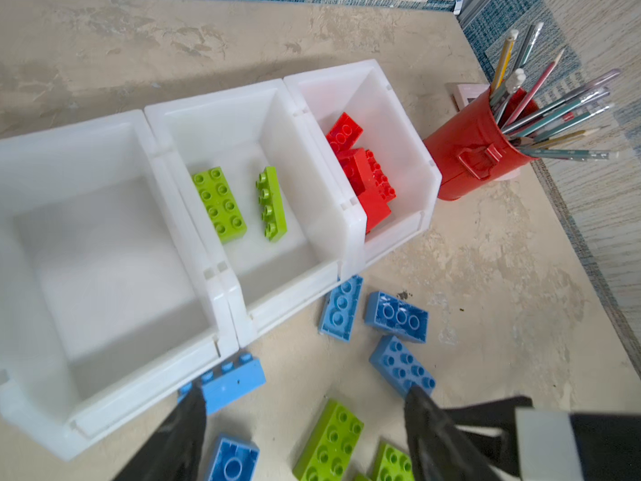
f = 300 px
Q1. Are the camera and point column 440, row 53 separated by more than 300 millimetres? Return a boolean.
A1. True

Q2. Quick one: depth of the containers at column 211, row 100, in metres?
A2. 0.233 metres.

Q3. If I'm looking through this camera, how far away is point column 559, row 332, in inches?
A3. 17.7 inches.

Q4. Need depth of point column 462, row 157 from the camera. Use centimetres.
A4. 35.6 centimetres.

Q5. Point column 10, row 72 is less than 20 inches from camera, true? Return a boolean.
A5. True

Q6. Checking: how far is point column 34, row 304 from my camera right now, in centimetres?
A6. 20.3 centimetres.

